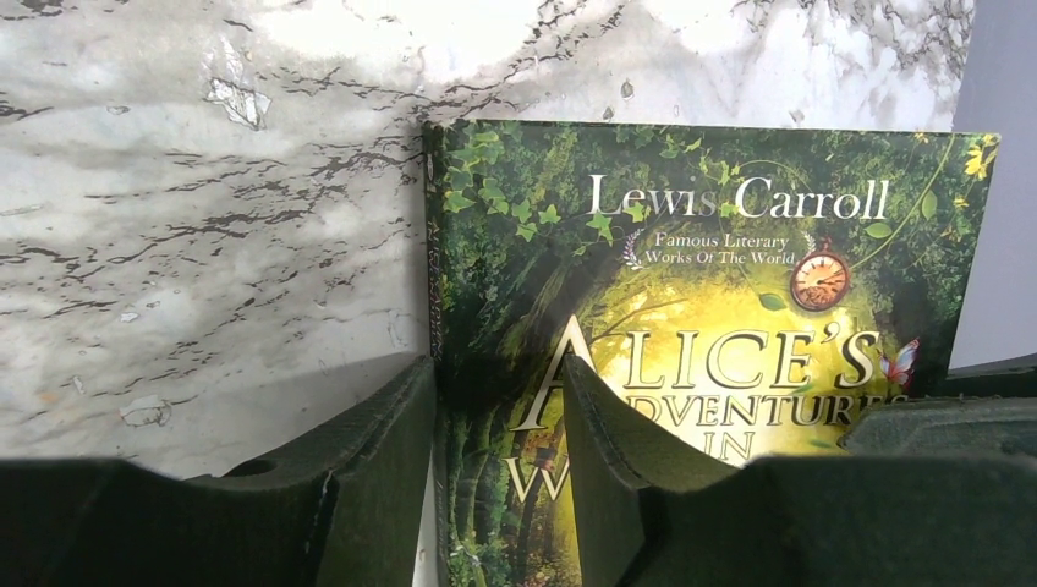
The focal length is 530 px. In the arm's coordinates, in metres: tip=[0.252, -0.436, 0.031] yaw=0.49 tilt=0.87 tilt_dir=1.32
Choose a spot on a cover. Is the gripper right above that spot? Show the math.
Cover: at (733, 245)
Spot straight below the gripper: (497, 366)
Error right in the picture: about 0.053 m
Error up in the picture: about 0.034 m
Picture right, in the arm's axes = (cos(yaw), sin(yaw)) = (cos(0.49), sin(0.49)) = (0.882, 0.471)
Picture up, in the arm's axes = (-sin(yaw), cos(yaw)) = (-0.471, 0.882)
Move = error right * picture right + error up * picture up = 0.053 * (0.882, 0.471) + 0.034 * (-0.471, 0.882) = (0.031, 0.055) m
Goal = tip + move = (0.252, -0.436) + (0.031, 0.055) = (0.283, -0.381) m
Distance to move = sqrt(0.031^2 + 0.055^2) = 0.063 m
Lined up (within 0.02 m)? 0.063 >= 0.02, so no
